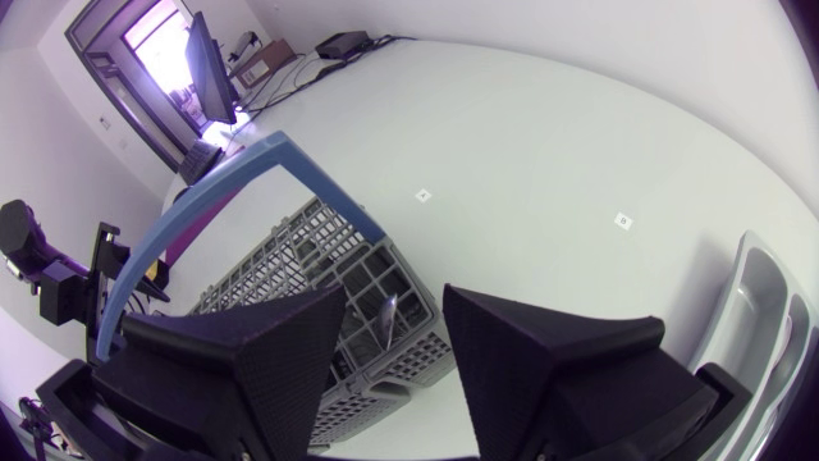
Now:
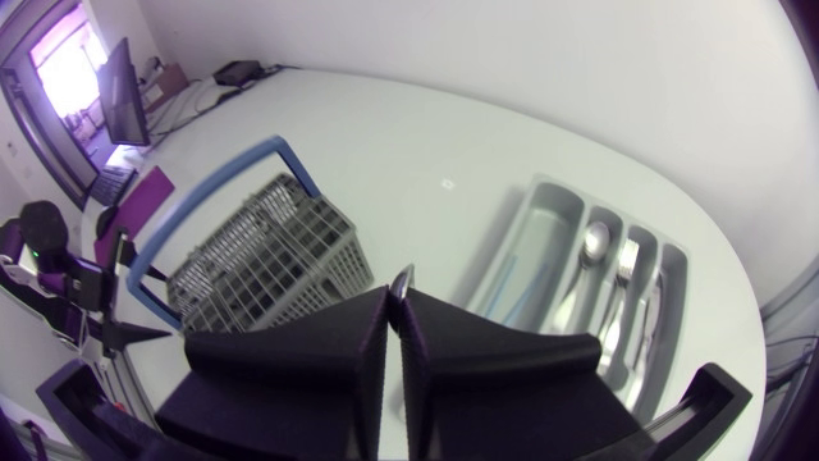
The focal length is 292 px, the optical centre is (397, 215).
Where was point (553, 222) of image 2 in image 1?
[744, 306]
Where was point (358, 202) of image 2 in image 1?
[490, 235]
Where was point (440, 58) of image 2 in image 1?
[596, 28]
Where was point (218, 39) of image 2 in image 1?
[319, 11]
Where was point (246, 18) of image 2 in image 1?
out of view
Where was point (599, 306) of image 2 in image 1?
out of view
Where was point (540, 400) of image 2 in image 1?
on the gripper
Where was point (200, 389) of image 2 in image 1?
on the gripper
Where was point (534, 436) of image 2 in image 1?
on the gripper
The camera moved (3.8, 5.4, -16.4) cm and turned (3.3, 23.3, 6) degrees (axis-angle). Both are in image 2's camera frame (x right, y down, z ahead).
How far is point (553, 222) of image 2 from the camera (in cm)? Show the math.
Same point in image 1: (744, 306)
Lens distortion: too large to triangulate
Depth ≈ 38.9 cm
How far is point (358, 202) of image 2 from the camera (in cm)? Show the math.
Same point in image 1: (490, 235)
Lens distortion: small
With the camera's turn undone = (490, 235) rotated by (-3.3, -23.3, -6) degrees = (371, 248)
Parallax in y = 248 - 202 = 46 px
Pixels from centre = 248 - 215 = 33 px
Depth = (focal length * move down - pixels from centre * move ahead) / parallax = (292 * 5.4 - 33 * (-16.4)) / 46 = (1576.8 - (-541.2)) / 46 = 2118 / 46 = 46.0 cm
